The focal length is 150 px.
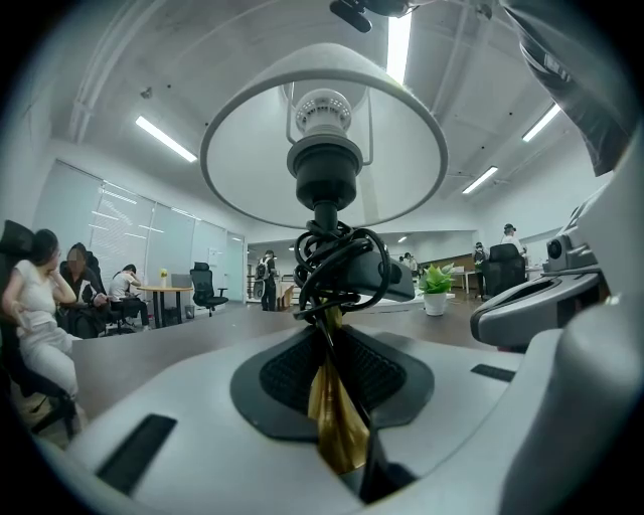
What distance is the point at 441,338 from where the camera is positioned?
13.13 inches

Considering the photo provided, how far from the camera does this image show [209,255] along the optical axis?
3286 mm

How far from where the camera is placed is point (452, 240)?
15.910ft

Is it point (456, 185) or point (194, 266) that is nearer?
point (194, 266)

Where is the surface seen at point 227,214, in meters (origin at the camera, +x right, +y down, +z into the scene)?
(-2.750, -1.175, 3.894)

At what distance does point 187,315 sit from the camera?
2445mm

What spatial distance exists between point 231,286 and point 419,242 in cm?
688.6

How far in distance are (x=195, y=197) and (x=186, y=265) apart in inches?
61.96

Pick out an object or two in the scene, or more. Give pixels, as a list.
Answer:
- black cord (337, 267)
- shade (250, 151)
- thin brass stem (332, 403)

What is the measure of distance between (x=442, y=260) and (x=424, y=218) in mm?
2433

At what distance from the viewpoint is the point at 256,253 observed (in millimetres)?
5713

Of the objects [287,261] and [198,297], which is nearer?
[198,297]

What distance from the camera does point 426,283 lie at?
22.42 inches

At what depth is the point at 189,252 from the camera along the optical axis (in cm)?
271.5

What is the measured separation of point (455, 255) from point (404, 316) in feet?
21.136

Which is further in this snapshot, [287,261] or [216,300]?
[287,261]

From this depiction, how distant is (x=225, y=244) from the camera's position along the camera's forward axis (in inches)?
151.32

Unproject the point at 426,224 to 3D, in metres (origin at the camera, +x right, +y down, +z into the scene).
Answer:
(3.136, -0.935, 4.083)
